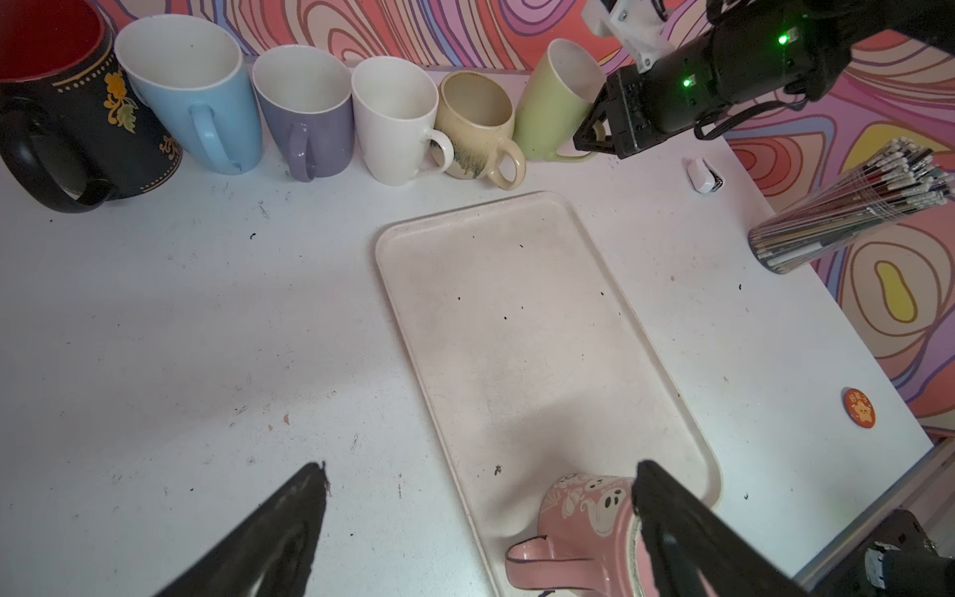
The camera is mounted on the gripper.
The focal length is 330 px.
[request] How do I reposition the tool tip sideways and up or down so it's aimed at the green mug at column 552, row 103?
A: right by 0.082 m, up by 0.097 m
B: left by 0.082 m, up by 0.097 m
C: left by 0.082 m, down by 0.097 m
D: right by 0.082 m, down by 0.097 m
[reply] A
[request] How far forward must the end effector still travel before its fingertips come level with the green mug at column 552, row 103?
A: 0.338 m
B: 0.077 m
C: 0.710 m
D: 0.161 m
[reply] A
